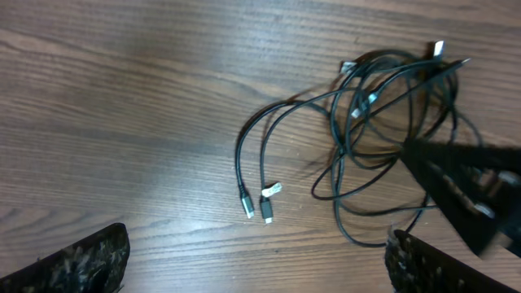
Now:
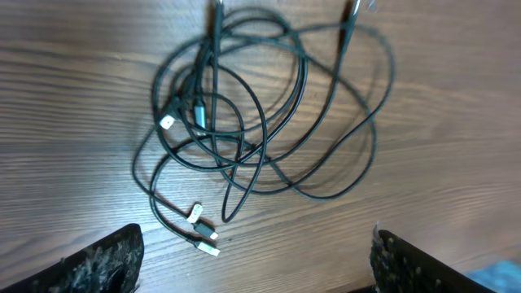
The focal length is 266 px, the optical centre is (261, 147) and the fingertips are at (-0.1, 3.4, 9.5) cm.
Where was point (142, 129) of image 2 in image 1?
[226, 138]
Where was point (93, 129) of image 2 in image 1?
[187, 132]
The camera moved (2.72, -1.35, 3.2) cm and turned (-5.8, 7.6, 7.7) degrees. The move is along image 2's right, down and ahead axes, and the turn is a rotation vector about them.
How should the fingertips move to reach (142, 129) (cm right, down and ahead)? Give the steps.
Same point in image 1: (226, 138)
Lens distortion: small
Corrected for the turn = (226, 138) rotated by (5.8, -7.6, -7.7) degrees = (186, 118)
Parallax in x = 186 - 142 = 44 px
Pixels from centre = 186 - 261 = -75 px
Depth = (focal length * move right - pixels from centre * move ahead) / parallax = (266 * 2.72 - (-75) * 3.2) / 44 = (723.52 - (-240)) / 44 = 963.52 / 44 = 21.9 cm
Right of the camera = (x - centre x) * depth / focal length = (142 - 261) * 21.9 / 266 = -9.8 cm
Down from the camera = (y - centre y) * depth / focal length = (129 - 147) * 21.9 / 266 = -1.5 cm
From the fingertips = (right, down, depth) - fingertips = (-9.8, -1.5, 21.9) - (-0.1, 3.4, 9.5) = (-9.7, -4.9, 12.4) cm
Would closing now pinch that exact spot? no
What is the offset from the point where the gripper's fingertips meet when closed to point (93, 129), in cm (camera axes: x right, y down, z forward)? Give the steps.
Same point in image 1: (187, 132)
Lens distortion: small
Corrected for the turn = (187, 132) rotated by (5.8, -7.6, -7.7) degrees = (143, 117)
Parallax in x = 143 - 93 = 50 px
Pixels from centre = 143 - 261 = -118 px
Depth = (focal length * move right - pixels from centre * move ahead) / parallax = (266 * 2.72 - (-118) * 3.2) / 50 = (723.52 - (-377.6)) / 50 = 1101.12 / 50 = 22.0 cm
Right of the camera ≈ -14.1 cm
Down from the camera ≈ -1.4 cm
From the fingertips = (right, down, depth) - fingertips = (-14.1, -1.4, 22.0) - (-0.1, 3.4, 9.5) = (-14.0, -4.8, 12.5) cm
Would closing now pinch that exact spot? no
